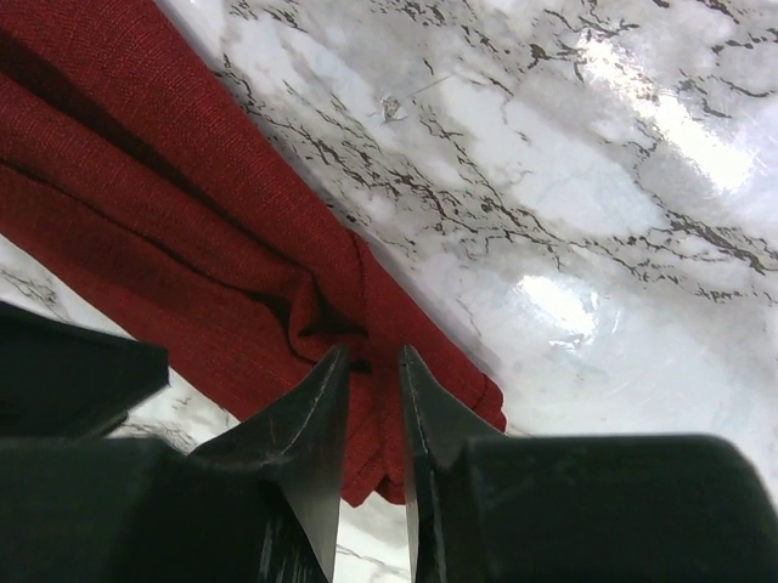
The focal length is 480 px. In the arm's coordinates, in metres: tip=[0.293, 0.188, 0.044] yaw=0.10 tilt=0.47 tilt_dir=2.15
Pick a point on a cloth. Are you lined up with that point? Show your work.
Cloth: at (144, 188)
Where the gripper would land: (381, 337)
Error right in the picture ≈ -0.073 m
Error up in the picture ≈ 0.048 m
Picture right, in the arm's axes = (cos(yaw), sin(yaw)) = (cos(0.10), sin(0.10)) = (0.995, 0.100)
Picture up, in the arm's axes = (-sin(yaw), cos(yaw)) = (-0.100, 0.995)
Move = error right × picture right + error up × picture up = -0.073 × (0.995, 0.100) + 0.048 × (-0.100, 0.995) = (-0.077, 0.040) m
New position = tip + move = (0.293, 0.188) + (-0.077, 0.040) = (0.216, 0.228) m
Length of the move = √((-0.077)² + 0.040²) = 0.087 m
Lined up (within 0.02 m)? 0.087 ≥ 0.02, so no
